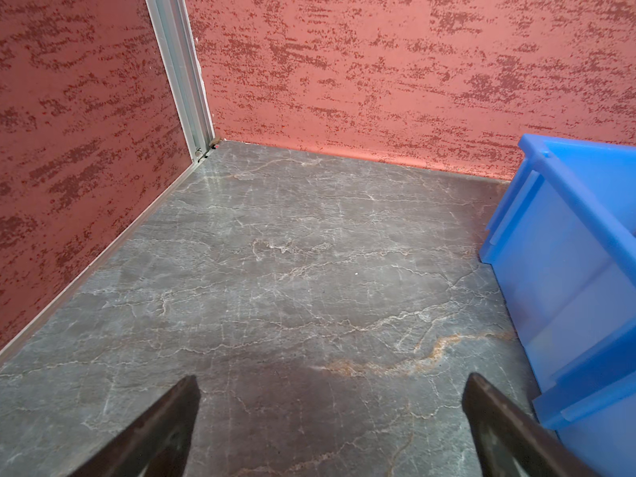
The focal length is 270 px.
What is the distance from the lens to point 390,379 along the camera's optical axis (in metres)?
0.192

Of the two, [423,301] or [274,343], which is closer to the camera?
[274,343]

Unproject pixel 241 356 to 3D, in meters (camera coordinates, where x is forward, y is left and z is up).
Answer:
(0.202, 0.056, -0.081)

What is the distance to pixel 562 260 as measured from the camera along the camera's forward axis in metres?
0.174

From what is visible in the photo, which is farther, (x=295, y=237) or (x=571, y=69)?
(x=571, y=69)

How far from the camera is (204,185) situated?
352mm

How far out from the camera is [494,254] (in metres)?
0.258

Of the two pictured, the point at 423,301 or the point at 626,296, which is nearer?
the point at 626,296

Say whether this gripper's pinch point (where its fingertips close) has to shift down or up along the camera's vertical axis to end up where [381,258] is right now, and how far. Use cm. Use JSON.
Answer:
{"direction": "up", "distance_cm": 3.1}

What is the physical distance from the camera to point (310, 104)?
1.346 ft

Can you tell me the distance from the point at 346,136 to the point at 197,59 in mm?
242

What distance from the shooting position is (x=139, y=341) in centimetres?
20.9

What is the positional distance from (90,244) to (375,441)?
13.83 inches

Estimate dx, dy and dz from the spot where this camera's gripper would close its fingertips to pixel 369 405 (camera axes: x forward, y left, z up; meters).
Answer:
(0.086, -0.031, -0.055)

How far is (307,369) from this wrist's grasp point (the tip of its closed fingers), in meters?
0.110

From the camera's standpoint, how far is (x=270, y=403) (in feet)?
0.594

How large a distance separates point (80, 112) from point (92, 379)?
248mm

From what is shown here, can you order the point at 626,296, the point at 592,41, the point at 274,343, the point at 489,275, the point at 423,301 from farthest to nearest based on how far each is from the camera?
the point at 592,41
the point at 489,275
the point at 423,301
the point at 274,343
the point at 626,296

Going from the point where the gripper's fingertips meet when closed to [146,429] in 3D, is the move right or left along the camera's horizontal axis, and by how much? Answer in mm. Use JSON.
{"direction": "left", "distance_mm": 48}

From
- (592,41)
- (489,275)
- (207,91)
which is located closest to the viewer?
(489,275)

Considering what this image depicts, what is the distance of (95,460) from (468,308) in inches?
9.93

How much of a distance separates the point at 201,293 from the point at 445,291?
221mm

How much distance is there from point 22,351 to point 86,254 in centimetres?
13.7

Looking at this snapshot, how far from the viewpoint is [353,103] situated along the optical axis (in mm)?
396

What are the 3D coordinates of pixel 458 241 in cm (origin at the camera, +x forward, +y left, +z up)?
(29.3, -15.8, -0.3)

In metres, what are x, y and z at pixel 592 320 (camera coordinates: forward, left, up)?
(0.147, -0.158, -0.044)

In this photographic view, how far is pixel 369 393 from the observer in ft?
0.609
